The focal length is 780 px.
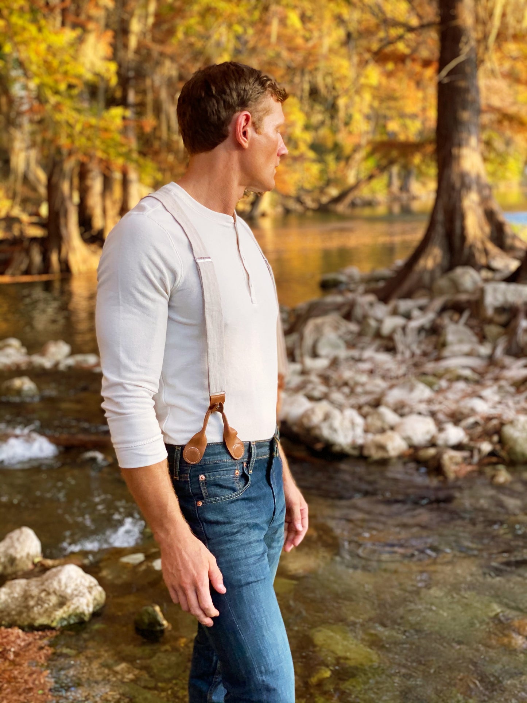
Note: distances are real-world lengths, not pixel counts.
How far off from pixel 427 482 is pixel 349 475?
510mm

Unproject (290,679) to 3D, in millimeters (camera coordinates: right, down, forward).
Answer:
(59, 718, 1710)

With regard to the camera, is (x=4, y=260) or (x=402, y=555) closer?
(x=402, y=555)

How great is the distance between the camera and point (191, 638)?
3.05 m

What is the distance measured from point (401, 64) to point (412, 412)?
7.77 metres

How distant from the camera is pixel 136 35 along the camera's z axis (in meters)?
16.1

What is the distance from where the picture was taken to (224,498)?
166 centimetres

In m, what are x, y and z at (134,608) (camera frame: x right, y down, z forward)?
(-0.54, 1.08, 3.28)

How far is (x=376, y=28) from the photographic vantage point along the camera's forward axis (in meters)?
12.2

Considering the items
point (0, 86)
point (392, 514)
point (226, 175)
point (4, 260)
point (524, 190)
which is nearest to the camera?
point (226, 175)

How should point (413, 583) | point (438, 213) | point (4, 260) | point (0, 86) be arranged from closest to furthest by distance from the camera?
point (413, 583) < point (438, 213) < point (0, 86) < point (4, 260)

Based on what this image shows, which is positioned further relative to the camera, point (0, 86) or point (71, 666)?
point (0, 86)

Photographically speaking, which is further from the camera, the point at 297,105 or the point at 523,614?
the point at 297,105

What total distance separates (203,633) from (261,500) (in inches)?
17.1

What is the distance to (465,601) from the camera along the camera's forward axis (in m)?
3.29

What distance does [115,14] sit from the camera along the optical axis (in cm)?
1616

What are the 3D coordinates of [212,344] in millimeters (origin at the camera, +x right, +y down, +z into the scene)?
(-106, -14, 1623)

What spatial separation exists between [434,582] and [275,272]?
12.7m

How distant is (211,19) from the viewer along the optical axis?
1485 cm

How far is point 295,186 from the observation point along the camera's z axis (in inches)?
1430

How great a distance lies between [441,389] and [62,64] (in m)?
8.40

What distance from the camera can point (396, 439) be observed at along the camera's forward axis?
5371 mm

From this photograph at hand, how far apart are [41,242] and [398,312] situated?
11.2 m
